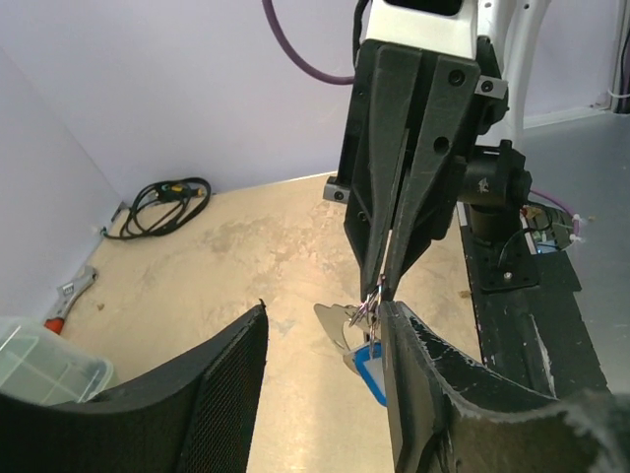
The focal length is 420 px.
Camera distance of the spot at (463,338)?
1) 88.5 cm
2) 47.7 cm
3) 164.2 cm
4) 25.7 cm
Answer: 2)
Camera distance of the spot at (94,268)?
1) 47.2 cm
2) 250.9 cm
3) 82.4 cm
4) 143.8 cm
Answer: 3)
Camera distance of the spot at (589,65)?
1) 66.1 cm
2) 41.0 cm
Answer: 1)
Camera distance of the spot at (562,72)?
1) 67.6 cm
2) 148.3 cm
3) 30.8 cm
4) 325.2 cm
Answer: 1)
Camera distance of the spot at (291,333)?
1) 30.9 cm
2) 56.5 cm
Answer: 2)
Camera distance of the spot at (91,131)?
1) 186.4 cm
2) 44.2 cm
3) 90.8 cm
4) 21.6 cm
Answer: 3)
